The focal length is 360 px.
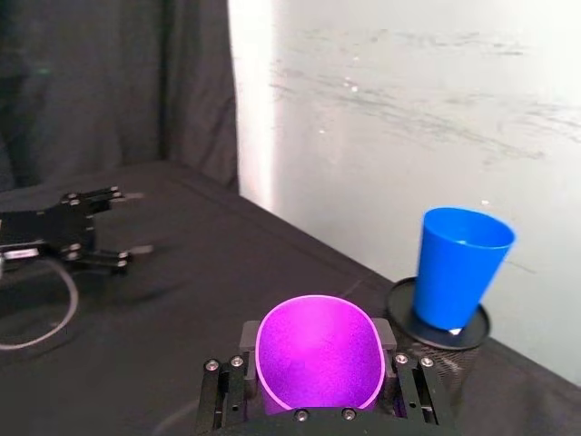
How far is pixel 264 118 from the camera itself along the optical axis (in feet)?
3.369

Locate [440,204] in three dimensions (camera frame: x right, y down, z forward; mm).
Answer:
(292, -27, 690)

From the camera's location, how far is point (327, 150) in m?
0.879

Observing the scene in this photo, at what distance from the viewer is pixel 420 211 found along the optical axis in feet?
2.389

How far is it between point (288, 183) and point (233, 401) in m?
0.929

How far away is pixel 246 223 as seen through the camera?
604 mm

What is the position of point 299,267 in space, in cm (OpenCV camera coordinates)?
(1.3, 6.9, 50.4)

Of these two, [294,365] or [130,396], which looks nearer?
[294,365]

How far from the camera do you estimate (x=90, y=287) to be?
0.445m

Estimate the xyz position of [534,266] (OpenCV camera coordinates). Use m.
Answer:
(0.410, 0.081, 0.594)

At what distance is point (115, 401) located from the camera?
0.315m

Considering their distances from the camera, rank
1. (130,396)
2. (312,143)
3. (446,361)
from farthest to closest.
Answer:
(312,143) > (130,396) > (446,361)

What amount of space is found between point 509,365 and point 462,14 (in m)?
0.520

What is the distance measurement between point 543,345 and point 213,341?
0.585 m

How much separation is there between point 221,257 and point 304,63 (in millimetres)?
556

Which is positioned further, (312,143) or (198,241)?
(312,143)

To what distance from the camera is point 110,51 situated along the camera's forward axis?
0.696 metres

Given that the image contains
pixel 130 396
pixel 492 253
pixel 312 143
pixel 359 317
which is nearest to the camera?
pixel 359 317

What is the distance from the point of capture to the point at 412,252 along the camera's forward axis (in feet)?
2.547

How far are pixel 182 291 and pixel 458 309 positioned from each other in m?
0.319

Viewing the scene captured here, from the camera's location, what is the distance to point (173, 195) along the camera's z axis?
2.247 feet

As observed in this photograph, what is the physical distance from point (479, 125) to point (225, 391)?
61.3 centimetres

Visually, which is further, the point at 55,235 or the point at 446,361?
the point at 55,235
